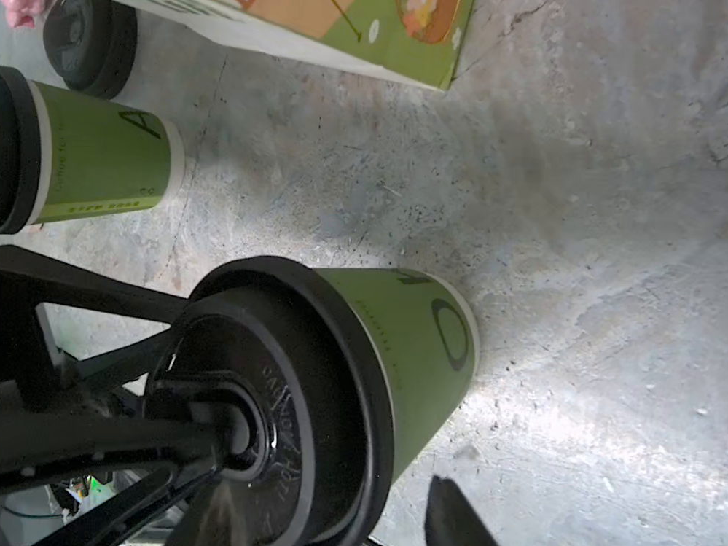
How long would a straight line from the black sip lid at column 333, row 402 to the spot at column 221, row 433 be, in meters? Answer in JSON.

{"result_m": 0.036}

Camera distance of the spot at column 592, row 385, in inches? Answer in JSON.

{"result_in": 8.1}

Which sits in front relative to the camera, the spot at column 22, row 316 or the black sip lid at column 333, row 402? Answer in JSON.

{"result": "black sip lid at column 333, row 402"}

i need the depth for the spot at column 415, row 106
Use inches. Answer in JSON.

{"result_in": 9.2}

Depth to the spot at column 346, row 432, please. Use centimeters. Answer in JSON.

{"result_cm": 13.4}

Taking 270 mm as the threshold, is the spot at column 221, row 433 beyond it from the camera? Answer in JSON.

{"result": false}

